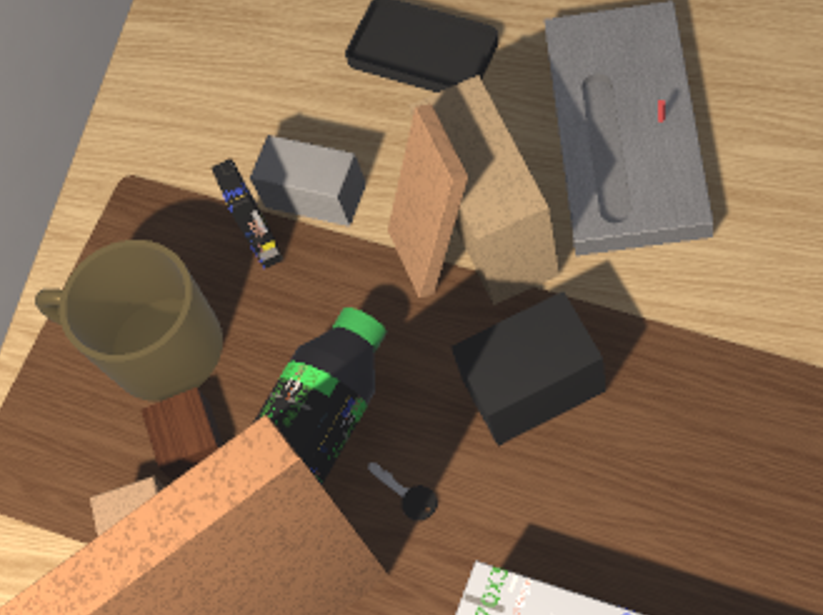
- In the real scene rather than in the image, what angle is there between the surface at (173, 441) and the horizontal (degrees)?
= 0
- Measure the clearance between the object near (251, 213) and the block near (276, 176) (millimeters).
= 10
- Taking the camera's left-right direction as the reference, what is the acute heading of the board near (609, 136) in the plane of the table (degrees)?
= 86
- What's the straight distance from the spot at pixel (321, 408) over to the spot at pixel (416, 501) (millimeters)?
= 80
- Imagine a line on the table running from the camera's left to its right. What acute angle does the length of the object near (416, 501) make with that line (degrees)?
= 50
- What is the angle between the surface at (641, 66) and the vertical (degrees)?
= 90
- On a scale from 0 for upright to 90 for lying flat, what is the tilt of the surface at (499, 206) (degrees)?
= 90
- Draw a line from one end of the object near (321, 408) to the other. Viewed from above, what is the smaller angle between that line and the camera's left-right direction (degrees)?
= 62
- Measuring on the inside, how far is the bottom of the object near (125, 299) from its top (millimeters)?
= 67
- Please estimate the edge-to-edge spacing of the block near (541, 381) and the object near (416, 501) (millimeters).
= 47
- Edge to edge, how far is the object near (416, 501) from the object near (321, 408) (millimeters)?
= 19
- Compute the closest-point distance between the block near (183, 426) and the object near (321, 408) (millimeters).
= 17
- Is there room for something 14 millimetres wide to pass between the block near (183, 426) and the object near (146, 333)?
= no
